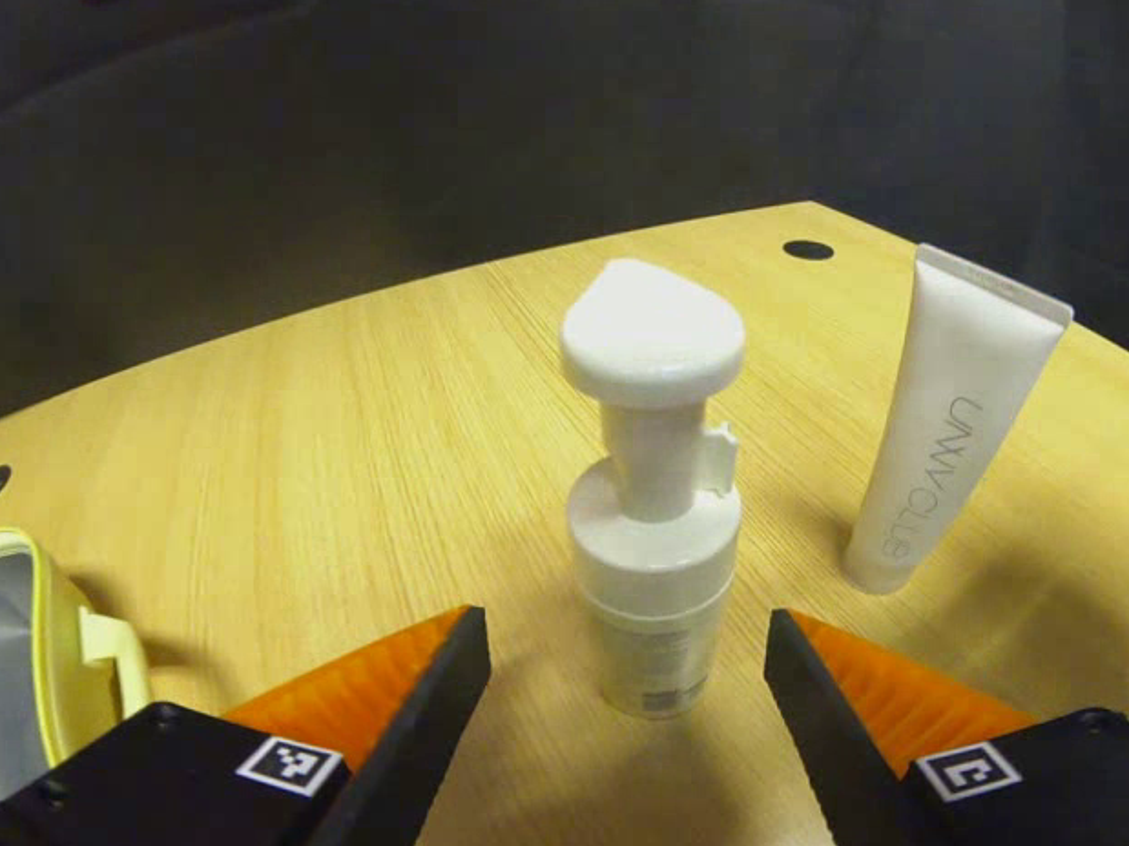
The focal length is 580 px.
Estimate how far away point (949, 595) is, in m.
0.23
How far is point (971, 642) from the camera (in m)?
0.21
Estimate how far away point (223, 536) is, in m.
0.26
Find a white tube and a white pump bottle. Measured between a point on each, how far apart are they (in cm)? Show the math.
White tube: pixel (985, 323), depth ≈ 14.2 cm
White pump bottle: pixel (653, 332), depth ≈ 9.3 cm
Difference in the image plane ≈ 9.7 cm
Depth difference = 14.2 − 9.3 = 4.9 cm
Straight-line distance = √(difference in the image plane² + depth difference²) = √(9.7² + 4.9²) = 10.9 cm
